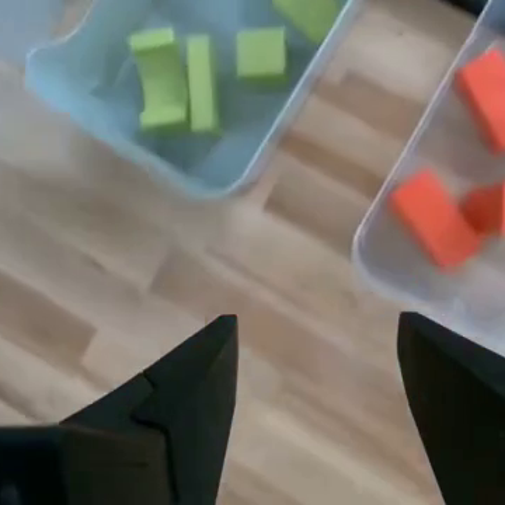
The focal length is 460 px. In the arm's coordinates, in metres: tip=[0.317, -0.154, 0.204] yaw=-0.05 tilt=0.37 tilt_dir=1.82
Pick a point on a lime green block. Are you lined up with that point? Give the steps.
Lime green block: at (155, 49)
Going straight down, the gripper lands at: (330, 276)
Error right in the picture ≈ -0.113 m
Error up in the picture ≈ 0.148 m
Picture right, in the arm's axes = (cos(yaw), sin(yaw)) = (cos(-0.05), sin(-0.05)) = (0.999, -0.050)
Picture up, in the arm's axes = (-sin(yaw), cos(yaw)) = (0.050, 0.999)
Move = error right × picture right + error up × picture up = -0.113 × (0.999, -0.050) + 0.148 × (0.050, 0.999) = (-0.105, 0.154) m
Goal = tip + move = (0.317, -0.154) + (-0.105, 0.154) = (0.212, 0.000) m
Length of the move = √((-0.105)² + 0.154²) = 0.186 m
Lined up (within 0.02 m)? 0.186 ≥ 0.02, so no
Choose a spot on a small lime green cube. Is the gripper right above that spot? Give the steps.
Small lime green cube: at (261, 42)
Going straight down, the gripper lands at: (330, 276)
Error right in the picture ≈ -0.044 m
Error up in the picture ≈ 0.150 m
Picture right, in the arm's axes = (cos(yaw), sin(yaw)) = (cos(-0.05), sin(-0.05)) = (0.999, -0.050)
Picture up, in the arm's axes = (-sin(yaw), cos(yaw)) = (0.050, 0.999)
Move = error right × picture right + error up × picture up = -0.044 × (0.999, -0.050) + 0.150 × (0.050, 0.999) = (-0.036, 0.152) m
Goal = tip + move = (0.317, -0.154) + (-0.036, 0.152) = (0.281, -0.002) m
Length of the move = √((-0.036)² + 0.152²) = 0.156 m
Lined up (within 0.02 m)? 0.156 ≥ 0.02, so no
